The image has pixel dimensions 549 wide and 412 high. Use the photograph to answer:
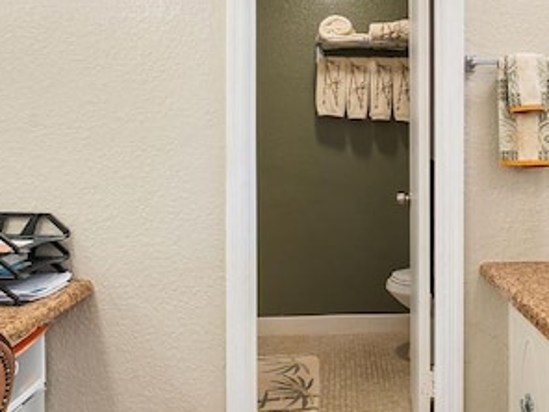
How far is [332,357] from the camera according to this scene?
10.8 ft

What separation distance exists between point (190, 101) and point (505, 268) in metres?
1.18

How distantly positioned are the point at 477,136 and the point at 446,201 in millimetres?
249

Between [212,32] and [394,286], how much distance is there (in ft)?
5.82

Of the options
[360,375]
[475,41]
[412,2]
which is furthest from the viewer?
[360,375]

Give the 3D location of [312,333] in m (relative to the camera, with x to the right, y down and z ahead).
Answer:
(0.27, 0.80, 3.68)

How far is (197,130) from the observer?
1.90 metres

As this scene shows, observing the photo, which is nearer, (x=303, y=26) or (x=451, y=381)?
(x=451, y=381)

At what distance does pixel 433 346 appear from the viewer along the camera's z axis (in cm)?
202

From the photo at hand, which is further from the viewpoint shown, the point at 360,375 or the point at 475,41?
the point at 360,375

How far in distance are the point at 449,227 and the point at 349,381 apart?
4.71 feet

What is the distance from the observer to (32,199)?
1984 millimetres

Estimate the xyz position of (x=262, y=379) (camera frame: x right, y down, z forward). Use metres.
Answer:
(-0.03, 0.89, 3.08)

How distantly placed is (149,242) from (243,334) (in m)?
0.44

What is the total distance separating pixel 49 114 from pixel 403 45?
1960 millimetres

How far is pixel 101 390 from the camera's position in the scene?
2.06m

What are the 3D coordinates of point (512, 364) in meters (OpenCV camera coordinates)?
(0.78, 0.52, 1.78)

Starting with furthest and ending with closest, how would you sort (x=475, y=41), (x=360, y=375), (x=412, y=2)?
(x=360, y=375)
(x=412, y=2)
(x=475, y=41)

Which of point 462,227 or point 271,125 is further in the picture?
point 271,125

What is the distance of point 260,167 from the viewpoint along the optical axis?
3.59m

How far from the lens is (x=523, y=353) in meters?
1.66

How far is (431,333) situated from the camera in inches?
79.1

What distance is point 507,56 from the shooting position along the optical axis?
1690 mm
